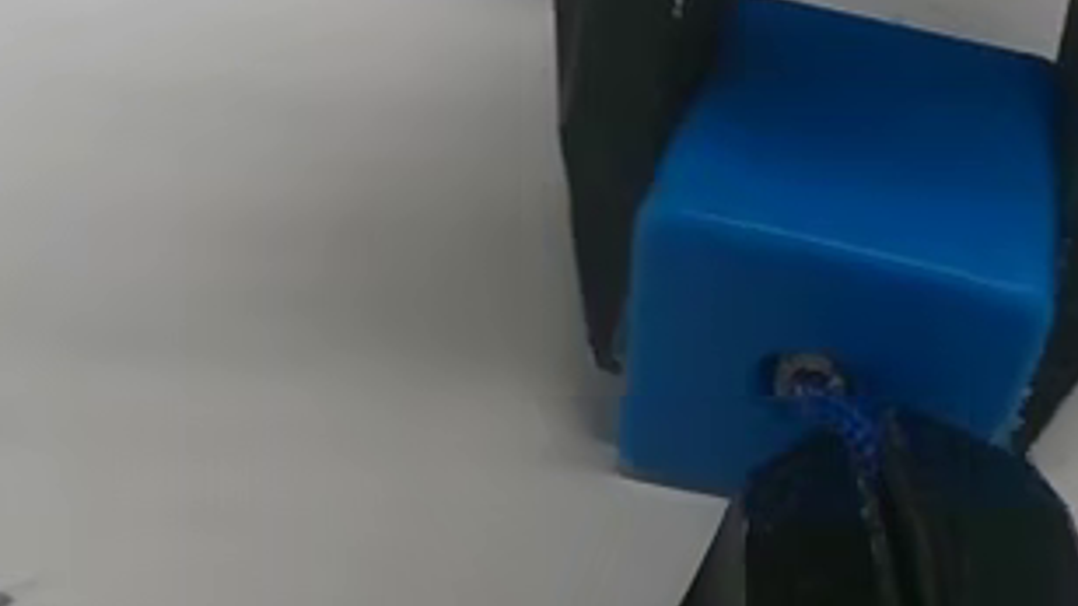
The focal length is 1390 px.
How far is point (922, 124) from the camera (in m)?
0.11
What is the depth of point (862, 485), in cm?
8.4
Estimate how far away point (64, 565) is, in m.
0.10
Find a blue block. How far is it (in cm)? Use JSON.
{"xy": [852, 208], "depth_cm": 9.7}
